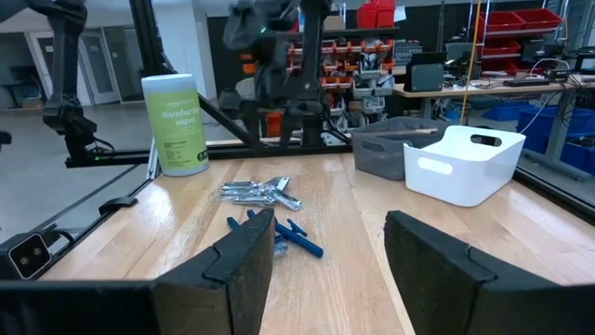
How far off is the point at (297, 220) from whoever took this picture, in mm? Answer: Estimated at 465mm.
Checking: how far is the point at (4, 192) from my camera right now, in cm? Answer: The camera is 260.0cm from the point at (4, 192).
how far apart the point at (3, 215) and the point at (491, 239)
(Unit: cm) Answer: Somewhere around 304.6cm.
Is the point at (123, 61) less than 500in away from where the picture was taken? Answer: Yep.
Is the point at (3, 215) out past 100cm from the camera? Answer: Yep.
